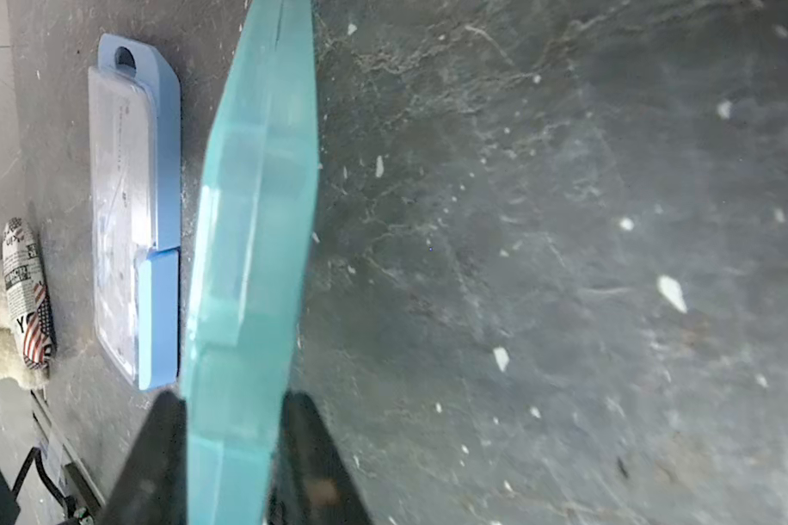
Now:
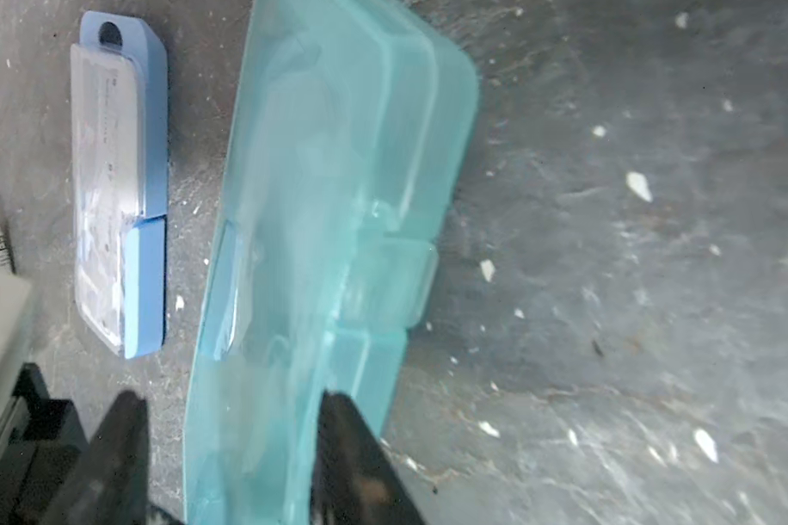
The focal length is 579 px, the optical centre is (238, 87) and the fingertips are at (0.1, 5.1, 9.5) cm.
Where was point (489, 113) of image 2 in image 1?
[502, 187]
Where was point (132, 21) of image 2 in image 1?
[145, 48]
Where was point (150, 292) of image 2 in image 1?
[164, 324]
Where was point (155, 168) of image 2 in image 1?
[167, 199]
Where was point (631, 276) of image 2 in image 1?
[663, 394]
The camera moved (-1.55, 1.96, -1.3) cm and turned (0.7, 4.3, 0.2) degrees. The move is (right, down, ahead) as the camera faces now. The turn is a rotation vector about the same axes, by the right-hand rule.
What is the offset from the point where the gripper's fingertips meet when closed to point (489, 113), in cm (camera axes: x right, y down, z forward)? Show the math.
Same point in image 1: (502, 187)
Lens distortion: small
Corrected for the turn = (502, 187) rotated by (-0.7, -4.3, -0.2) degrees = (452, 190)
Parallax in y = 190 - 113 = 77 px
Pixels from centre = 190 - 87 = 103 px
Depth = (focal length · move down - pixels from centre · move ahead) / parallax = (579 · 1.96 - 103 · (-1.3)) / 77 = (1134.84 - (-133.9)) / 77 = 1268.74 / 77 = 16.5 cm
Right of the camera = (x - centre x) · depth / focal length = (489 - 238) · 16.5 / 579 = 7.2 cm
Down from the camera = (y - centre y) · depth / focal length = (113 - 87) · 16.5 / 579 = 0.7 cm
Offset = (right, down, depth) - fingertips = (7.2, 0.7, 16.5) - (0.1, 5.1, 9.5) = (7.1, -4.4, 7.0) cm
Would the fingertips close on that exact spot? no
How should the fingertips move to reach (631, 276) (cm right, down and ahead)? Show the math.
Same point in image 1: (663, 394)
Lens distortion: small
Corrected for the turn = (663, 394) rotated by (-0.7, -4.3, -0.2) degrees = (603, 386)
Parallax in y = 386 - 276 = 110 px
Pixels from centre = 386 - 87 = 299 px
Depth = (focal length · move down - pixels from centre · move ahead) / parallax = (579 · 1.96 - 299 · (-1.3)) / 110 = (1134.84 - (-388.7)) / 110 = 1523.54 / 110 = 13.9 cm
Right of the camera ≈ 9.5 cm
Down from the camera ≈ 4.2 cm
Offset = (right, down, depth) - fingertips = (9.5, 4.2, 13.9) - (0.1, 5.1, 9.5) = (9.4, -0.9, 4.4) cm
Would the fingertips close on that exact spot? no
